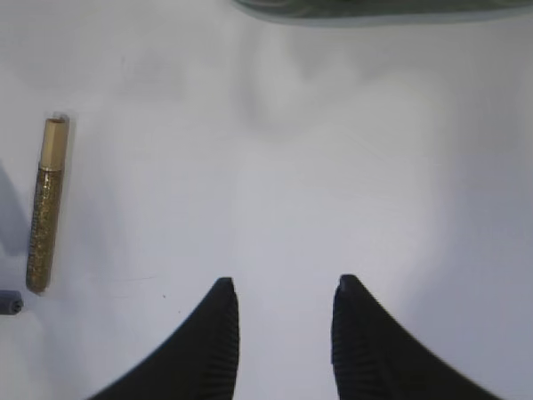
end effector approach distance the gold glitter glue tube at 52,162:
18 centimetres
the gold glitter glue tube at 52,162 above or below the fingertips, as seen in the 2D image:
above
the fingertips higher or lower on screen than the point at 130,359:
higher
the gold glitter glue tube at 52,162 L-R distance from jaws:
15 centimetres left
